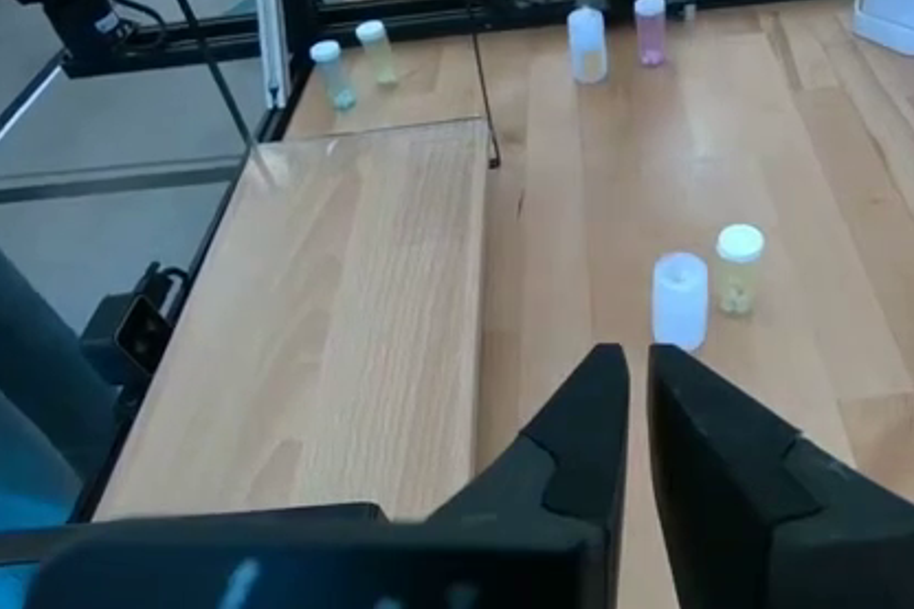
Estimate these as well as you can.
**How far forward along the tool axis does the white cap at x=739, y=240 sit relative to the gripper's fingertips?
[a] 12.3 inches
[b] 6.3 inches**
[a] 12.3 inches

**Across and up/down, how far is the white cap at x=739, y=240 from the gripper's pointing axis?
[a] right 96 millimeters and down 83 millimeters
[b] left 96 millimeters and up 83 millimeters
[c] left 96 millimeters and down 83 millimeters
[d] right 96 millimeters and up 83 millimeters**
[a] right 96 millimeters and down 83 millimeters

